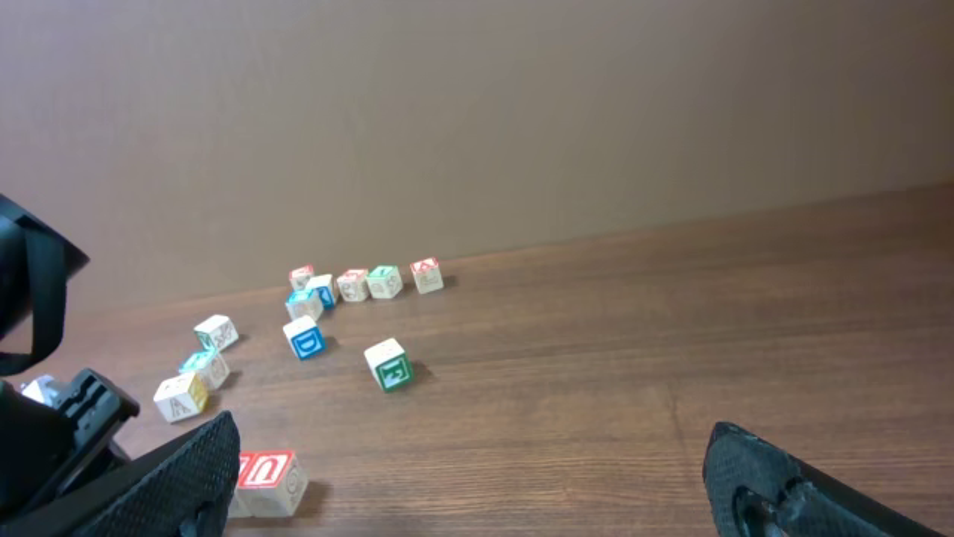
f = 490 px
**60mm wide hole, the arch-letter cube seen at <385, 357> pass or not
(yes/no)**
yes

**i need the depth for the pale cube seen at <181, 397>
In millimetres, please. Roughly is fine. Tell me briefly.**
Roughly 438mm from the viewpoint.

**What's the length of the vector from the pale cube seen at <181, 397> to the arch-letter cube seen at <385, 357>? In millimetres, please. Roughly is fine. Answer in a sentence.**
My estimate is 196mm.

